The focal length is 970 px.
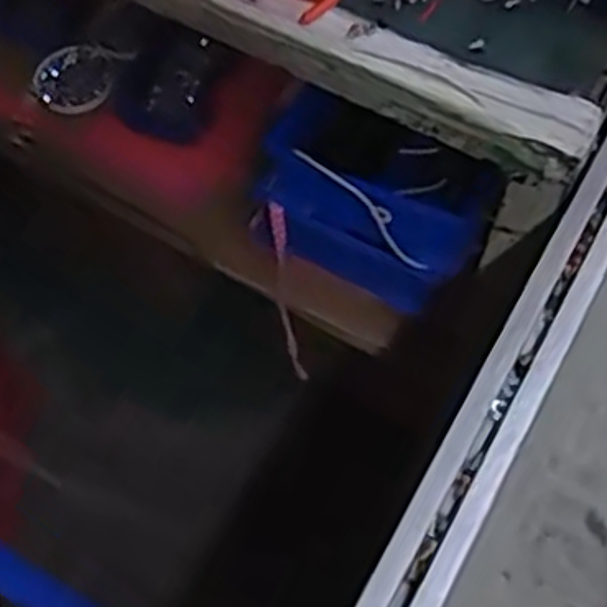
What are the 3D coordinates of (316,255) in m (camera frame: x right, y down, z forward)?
(0.012, -0.048, 0.984)

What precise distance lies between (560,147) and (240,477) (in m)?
0.81

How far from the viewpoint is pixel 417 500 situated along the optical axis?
590 mm

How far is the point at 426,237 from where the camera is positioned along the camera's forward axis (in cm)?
87.1

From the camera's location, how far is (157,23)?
1.13 m

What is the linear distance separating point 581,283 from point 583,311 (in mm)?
19

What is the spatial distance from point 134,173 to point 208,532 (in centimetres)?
53.8

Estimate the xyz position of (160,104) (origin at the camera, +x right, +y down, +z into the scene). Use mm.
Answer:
(-170, -238, 1140)

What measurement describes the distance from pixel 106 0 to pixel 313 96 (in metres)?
0.32

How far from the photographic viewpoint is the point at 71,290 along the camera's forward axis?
4.640 feet

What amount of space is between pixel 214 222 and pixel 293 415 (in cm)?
37.0

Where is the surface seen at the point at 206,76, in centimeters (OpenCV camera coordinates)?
(-11.6, -27.4, 115.1)

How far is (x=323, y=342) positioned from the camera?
4.180 feet

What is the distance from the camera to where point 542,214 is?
737mm

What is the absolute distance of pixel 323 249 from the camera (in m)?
0.97

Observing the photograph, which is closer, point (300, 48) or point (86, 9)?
point (300, 48)

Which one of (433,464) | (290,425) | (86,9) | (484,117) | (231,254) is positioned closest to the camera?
(433,464)

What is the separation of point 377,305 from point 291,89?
251mm

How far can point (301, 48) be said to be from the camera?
732mm

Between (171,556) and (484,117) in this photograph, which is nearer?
(484,117)

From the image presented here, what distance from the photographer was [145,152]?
3.692ft

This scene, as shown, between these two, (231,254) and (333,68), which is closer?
(333,68)

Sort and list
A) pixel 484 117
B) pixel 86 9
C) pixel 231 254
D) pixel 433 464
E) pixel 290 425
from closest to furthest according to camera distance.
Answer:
pixel 433 464
pixel 484 117
pixel 231 254
pixel 86 9
pixel 290 425
